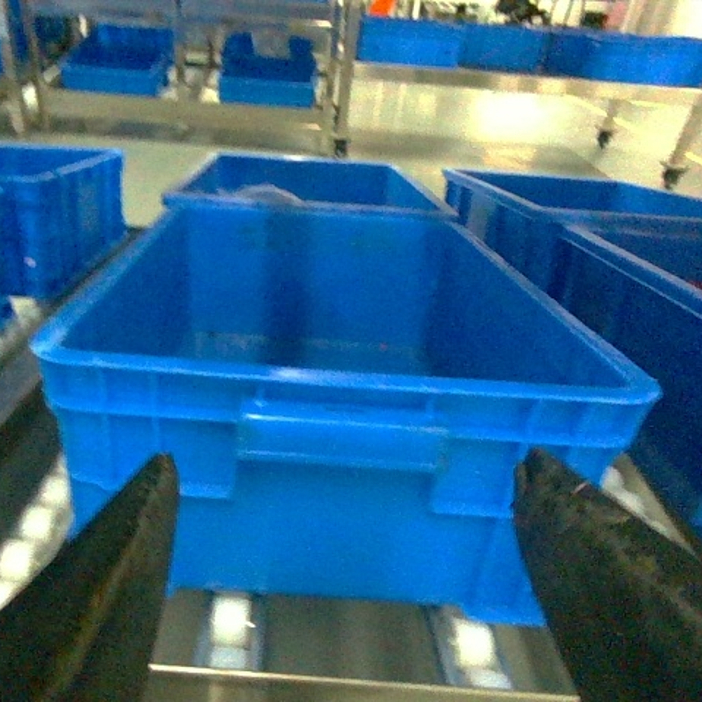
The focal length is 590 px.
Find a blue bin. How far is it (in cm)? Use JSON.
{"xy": [325, 183], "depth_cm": 104.3}
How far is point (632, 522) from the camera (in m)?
0.078
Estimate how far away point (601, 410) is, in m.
0.288
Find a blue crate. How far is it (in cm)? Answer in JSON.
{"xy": [237, 321], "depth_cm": 71.5}
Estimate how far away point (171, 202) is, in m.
0.673
